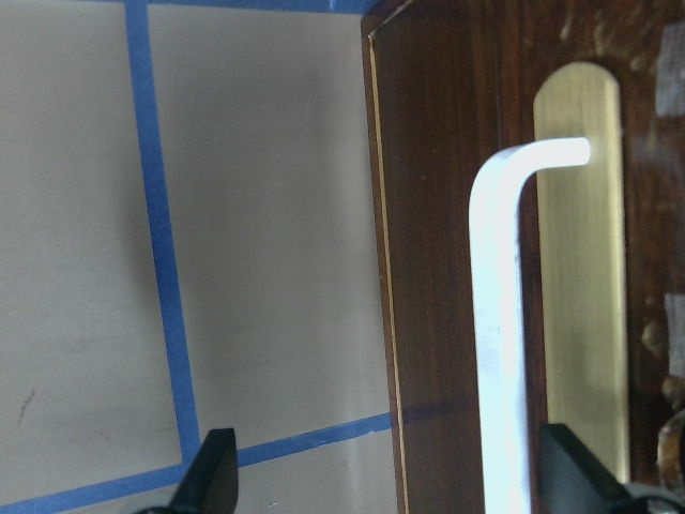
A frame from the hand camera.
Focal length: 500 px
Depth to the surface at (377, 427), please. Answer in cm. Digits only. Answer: 29.9
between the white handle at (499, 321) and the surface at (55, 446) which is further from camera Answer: surface at (55, 446)
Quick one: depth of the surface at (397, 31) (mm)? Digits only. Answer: 238
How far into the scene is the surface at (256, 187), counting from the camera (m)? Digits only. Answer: 0.264
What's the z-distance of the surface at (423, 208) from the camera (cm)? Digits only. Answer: 23.4
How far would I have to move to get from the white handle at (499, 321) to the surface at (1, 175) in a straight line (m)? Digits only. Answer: 0.225
